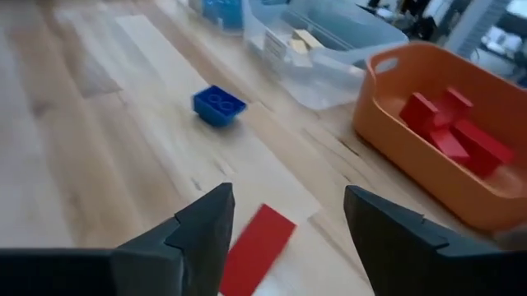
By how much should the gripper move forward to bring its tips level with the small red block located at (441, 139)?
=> 6.4 in along the approach axis.
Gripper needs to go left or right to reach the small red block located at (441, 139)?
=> Right, as far as I can tell.
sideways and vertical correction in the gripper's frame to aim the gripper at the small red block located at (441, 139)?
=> Move 6.6 in to the right and 1.2 in down.
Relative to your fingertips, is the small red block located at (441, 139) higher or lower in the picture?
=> In the picture, the small red block located at (441, 139) appears higher than the fingertips.
